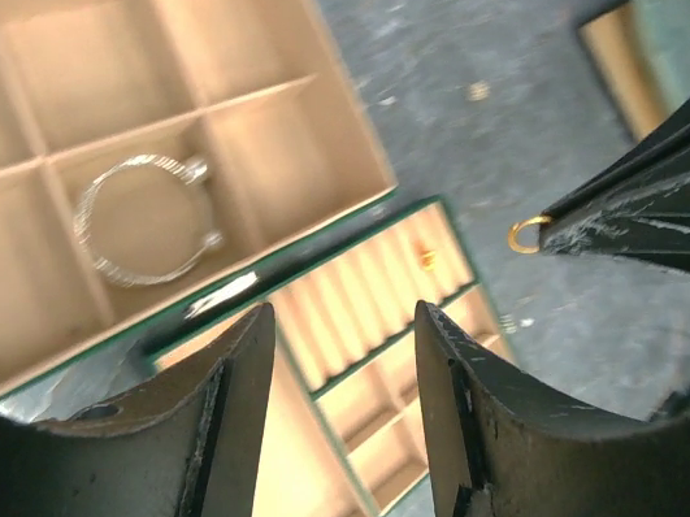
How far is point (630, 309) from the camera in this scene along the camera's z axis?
18.49 inches

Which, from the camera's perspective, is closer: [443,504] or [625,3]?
[443,504]

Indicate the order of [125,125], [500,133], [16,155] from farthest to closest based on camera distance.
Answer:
[500,133], [125,125], [16,155]

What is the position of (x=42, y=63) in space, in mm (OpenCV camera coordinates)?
(-157, -101, 261)

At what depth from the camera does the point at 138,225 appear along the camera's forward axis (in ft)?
0.899

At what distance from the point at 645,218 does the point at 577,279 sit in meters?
0.246

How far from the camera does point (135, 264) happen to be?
0.271 metres

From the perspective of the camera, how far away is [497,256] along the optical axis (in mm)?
399

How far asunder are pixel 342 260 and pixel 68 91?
176 mm

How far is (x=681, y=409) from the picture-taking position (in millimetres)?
485

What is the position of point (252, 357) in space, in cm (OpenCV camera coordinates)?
(-2.0, 2.2, 11.4)

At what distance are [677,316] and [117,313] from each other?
511 millimetres

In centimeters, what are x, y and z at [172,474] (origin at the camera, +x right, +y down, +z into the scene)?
(-2.2, 2.7, 6.4)

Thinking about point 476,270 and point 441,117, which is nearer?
point 476,270

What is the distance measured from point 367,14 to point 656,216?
252 millimetres

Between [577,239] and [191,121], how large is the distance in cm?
20.0

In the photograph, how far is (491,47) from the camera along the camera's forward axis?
0.421m

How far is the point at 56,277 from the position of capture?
25.4 centimetres

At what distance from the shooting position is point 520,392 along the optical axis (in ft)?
0.273

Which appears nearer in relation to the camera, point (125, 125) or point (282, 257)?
point (125, 125)

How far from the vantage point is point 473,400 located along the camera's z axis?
0.084m

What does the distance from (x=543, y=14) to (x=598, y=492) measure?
1.648 ft

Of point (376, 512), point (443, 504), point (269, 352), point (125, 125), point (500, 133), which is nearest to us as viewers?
point (443, 504)
